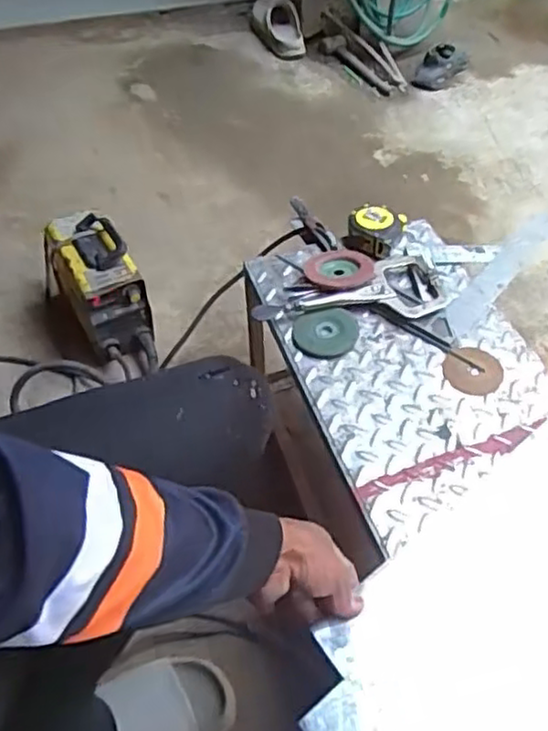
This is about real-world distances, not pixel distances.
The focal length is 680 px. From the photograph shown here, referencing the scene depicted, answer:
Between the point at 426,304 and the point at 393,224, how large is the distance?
0.151m

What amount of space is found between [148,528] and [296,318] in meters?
0.475

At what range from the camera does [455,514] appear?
2.410 ft

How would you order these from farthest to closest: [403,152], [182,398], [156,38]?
[156,38]
[403,152]
[182,398]

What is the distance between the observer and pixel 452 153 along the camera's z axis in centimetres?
168.5

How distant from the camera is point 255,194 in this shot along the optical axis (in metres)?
1.559

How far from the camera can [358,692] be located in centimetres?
62.0

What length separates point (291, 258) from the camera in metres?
0.984

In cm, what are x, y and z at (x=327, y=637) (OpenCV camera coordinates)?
(5.0, 23.9, 64.6)

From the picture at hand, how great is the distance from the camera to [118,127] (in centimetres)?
176.4

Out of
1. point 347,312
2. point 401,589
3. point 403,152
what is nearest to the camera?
point 401,589

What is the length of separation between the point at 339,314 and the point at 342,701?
44.7 centimetres

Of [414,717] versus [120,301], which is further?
[120,301]

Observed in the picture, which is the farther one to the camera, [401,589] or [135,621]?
[401,589]

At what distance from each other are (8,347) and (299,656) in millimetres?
755

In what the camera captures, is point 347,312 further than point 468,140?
No

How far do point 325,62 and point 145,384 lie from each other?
1.756m

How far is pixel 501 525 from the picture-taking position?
0.737 meters

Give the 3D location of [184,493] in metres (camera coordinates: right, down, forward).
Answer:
(-0.065, 0.093, 0.538)

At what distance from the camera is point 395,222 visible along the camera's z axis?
0.984 meters

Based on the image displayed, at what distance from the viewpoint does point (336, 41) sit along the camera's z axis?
2.003 meters

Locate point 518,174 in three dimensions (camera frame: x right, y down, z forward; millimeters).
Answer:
(635, -496, 1667)

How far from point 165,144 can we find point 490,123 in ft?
2.872
